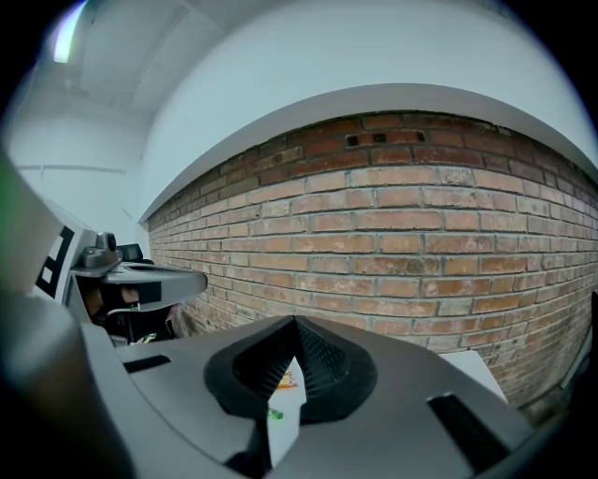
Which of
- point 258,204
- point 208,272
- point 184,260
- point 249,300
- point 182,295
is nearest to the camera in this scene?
point 182,295

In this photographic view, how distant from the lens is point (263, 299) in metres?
0.511

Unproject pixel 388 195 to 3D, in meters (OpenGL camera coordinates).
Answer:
(0.233, 0.135, -0.312)

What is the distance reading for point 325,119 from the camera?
30.8 cm

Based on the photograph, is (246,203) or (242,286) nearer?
(246,203)

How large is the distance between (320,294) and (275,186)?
14.83 inches

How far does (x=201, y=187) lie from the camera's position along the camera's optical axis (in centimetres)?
64.4

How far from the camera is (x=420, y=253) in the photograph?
0.289m

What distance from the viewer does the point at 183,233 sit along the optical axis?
76.7 centimetres

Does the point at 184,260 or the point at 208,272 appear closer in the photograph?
the point at 208,272

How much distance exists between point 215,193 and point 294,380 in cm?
77.5

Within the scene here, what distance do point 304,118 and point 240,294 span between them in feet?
2.167

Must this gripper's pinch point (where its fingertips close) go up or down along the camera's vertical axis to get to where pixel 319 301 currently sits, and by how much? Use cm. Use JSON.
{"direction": "down", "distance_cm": 11.0}

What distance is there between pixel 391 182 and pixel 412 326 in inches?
15.54

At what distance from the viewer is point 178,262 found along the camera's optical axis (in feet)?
2.750

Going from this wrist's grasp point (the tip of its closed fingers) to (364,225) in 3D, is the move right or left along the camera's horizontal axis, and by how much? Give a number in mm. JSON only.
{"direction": "right", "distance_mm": 184}

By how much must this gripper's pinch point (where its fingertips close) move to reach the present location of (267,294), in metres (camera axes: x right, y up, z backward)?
(-0.100, -0.114, -0.393)

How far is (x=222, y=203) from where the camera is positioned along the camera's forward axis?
22.41 inches

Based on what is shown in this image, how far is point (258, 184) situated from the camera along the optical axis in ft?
1.565

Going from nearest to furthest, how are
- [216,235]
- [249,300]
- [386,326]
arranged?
[386,326] < [249,300] < [216,235]

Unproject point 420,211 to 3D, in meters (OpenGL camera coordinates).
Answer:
(0.307, 0.092, -0.281)

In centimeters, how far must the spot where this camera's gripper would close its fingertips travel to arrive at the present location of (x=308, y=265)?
31.9

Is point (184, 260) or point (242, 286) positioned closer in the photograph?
point (242, 286)

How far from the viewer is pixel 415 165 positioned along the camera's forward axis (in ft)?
0.886

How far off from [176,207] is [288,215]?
93.6 cm

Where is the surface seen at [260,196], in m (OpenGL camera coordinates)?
(-0.131, 0.184, -0.478)

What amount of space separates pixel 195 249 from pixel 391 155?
0.955 meters
